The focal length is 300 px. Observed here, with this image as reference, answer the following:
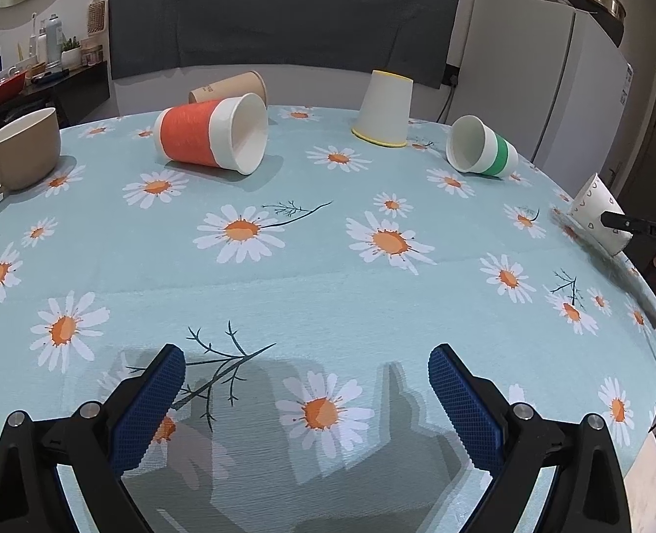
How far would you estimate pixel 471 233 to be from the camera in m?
0.249

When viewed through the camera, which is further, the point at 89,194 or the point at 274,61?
the point at 274,61

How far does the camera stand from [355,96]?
3.056 feet

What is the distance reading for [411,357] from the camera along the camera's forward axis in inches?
5.91

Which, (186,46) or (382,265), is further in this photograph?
(186,46)

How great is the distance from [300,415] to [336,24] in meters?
1.019

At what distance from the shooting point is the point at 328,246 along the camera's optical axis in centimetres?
20.2

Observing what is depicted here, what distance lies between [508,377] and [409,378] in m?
0.068

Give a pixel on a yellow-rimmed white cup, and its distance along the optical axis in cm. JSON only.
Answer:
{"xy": [383, 109], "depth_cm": 33.8}

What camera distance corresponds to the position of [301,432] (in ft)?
0.375

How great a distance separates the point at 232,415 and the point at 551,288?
265mm

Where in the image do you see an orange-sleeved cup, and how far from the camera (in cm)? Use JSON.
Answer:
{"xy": [213, 139], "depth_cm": 20.9}

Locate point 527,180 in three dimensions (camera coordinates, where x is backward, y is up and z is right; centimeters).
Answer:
(-41.2, 13.9, 33.4)

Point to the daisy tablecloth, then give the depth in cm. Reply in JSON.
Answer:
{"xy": [306, 286], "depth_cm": 17.3}

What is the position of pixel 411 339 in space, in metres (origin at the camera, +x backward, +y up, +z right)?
(-0.159, -0.040, 0.046)

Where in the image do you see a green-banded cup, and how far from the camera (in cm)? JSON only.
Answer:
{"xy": [481, 146], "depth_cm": 32.7}

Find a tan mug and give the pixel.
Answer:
[21,148]

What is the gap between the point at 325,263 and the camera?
0.190m

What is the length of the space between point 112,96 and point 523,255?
3.652 ft

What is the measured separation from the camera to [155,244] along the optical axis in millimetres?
175

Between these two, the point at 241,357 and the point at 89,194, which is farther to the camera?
the point at 89,194

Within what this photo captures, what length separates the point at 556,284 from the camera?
0.222 metres

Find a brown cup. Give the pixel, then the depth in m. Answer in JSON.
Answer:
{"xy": [228, 87], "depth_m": 0.305}
